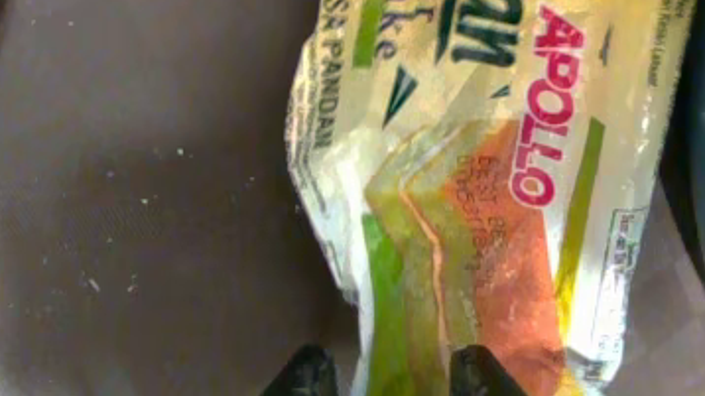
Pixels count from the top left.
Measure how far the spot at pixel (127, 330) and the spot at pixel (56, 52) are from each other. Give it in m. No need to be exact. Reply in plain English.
0.04 m
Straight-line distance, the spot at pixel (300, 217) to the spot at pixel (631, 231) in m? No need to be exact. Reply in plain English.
Somewhere around 0.05 m.
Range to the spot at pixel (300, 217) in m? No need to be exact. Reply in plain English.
It's about 0.10 m away.
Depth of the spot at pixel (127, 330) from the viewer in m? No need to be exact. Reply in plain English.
0.10 m.
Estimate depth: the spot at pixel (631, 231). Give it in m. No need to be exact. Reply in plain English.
The depth is 0.09 m.
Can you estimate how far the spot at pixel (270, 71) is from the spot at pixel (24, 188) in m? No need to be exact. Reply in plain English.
approx 0.04 m
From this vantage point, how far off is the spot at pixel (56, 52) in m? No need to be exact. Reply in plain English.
Its depth is about 0.09 m.
